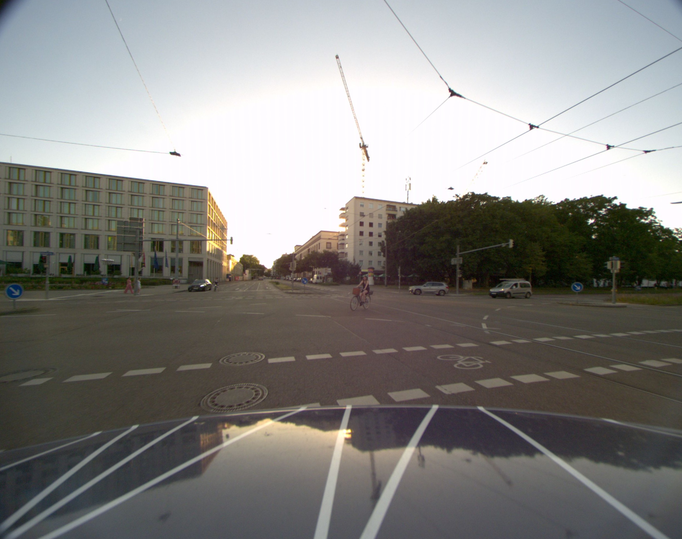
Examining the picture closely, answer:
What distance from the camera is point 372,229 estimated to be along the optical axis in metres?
74.1

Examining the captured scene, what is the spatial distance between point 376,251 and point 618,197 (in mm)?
49998

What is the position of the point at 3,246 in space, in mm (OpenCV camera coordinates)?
(-64510, -4231, 51326)

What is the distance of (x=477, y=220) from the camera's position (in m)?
36.0

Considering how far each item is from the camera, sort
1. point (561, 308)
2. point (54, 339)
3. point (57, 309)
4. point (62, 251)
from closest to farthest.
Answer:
point (54, 339), point (57, 309), point (561, 308), point (62, 251)

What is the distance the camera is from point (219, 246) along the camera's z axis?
78.2m

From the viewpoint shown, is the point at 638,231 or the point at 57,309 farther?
the point at 638,231

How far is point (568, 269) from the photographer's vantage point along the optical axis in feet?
133

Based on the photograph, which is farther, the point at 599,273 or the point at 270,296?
the point at 599,273

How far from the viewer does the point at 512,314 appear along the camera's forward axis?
1214 cm

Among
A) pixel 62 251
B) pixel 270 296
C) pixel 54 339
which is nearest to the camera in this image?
pixel 54 339

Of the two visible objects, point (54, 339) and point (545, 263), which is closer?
point (54, 339)

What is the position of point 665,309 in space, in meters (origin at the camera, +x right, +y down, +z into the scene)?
(20.98, 2.61, 15.76)

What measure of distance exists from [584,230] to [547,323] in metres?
54.6

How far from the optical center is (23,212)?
52.3m

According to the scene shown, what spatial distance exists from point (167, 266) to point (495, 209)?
60566mm

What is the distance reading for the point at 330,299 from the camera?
19222 mm

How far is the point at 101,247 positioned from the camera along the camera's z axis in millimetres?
55740

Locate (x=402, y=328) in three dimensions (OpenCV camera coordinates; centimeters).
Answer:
(211, 204, 862)

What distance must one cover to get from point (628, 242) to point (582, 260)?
15.4 meters

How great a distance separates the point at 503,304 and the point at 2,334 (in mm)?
23047

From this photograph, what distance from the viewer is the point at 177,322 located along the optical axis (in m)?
9.54

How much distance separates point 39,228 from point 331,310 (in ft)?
237
